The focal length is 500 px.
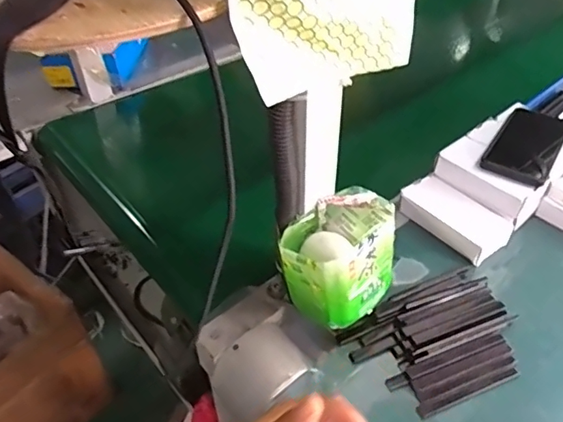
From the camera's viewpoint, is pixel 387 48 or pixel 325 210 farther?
pixel 325 210

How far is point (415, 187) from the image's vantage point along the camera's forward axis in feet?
2.145

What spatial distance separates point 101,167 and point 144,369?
57.8 cm

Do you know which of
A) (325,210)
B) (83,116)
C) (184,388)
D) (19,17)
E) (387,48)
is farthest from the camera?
(83,116)

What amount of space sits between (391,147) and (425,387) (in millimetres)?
1700

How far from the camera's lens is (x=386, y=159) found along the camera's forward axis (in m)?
2.141

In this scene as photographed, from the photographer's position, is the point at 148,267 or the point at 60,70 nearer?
the point at 60,70

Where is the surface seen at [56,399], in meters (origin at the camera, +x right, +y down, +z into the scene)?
(-0.485, 0.406, 1.076)

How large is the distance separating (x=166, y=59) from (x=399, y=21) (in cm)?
82.4

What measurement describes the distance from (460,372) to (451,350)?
0.022 metres

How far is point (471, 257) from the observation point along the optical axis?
588mm

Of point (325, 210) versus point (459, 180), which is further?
point (459, 180)

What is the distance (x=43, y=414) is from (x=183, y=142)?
25.76 inches

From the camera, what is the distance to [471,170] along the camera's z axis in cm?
64.3

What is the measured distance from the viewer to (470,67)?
1.947m

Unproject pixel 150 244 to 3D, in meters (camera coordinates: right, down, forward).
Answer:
(-0.282, 0.072, 1.078)

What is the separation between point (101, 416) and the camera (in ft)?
4.136

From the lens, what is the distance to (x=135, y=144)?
1.012m

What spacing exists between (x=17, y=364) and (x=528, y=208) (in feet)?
3.209

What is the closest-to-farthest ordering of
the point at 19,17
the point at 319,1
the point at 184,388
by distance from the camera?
the point at 19,17, the point at 319,1, the point at 184,388

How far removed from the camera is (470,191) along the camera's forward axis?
0.640m

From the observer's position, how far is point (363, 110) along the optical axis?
2.009 metres

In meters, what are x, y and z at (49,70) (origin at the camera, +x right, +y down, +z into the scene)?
(-0.431, -0.260, 0.926)
